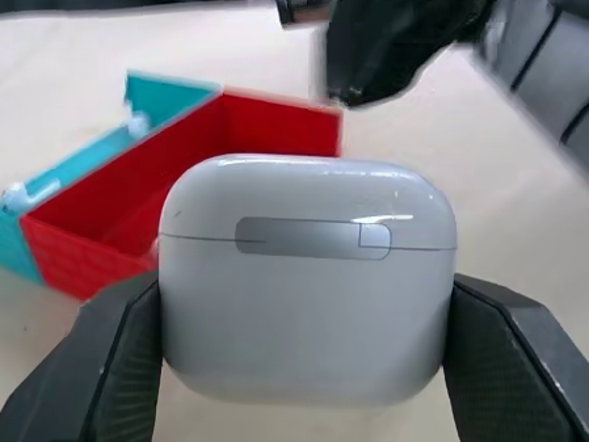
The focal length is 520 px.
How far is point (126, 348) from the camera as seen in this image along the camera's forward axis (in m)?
0.071

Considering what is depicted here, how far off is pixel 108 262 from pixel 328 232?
0.130 m

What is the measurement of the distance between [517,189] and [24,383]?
0.313 m

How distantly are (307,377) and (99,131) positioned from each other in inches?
13.01

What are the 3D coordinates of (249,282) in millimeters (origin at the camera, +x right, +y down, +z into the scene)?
(-8, 11, 87)

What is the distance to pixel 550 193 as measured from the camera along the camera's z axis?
0.321 meters

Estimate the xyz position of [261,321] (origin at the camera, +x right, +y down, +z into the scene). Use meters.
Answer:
(-0.006, 0.017, 0.088)

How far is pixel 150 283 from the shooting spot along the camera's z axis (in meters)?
0.091

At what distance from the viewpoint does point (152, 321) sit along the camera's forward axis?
0.088 meters

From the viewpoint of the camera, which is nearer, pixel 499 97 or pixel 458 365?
pixel 458 365

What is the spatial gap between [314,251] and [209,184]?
21 millimetres

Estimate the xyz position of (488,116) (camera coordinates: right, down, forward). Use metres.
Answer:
(0.144, -0.078, 0.399)

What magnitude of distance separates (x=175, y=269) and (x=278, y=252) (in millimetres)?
18

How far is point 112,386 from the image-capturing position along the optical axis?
2.50 inches

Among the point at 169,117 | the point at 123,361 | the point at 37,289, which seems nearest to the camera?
the point at 123,361

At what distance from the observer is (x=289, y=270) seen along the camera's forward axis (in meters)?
0.087

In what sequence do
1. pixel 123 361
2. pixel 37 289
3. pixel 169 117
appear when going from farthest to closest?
pixel 169 117
pixel 37 289
pixel 123 361

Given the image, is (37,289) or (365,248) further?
(37,289)

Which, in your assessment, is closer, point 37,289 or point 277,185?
point 277,185

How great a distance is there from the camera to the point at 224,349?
8.9 centimetres

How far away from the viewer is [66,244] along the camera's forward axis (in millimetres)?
198

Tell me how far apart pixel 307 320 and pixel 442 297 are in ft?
0.079

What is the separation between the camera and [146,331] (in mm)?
83
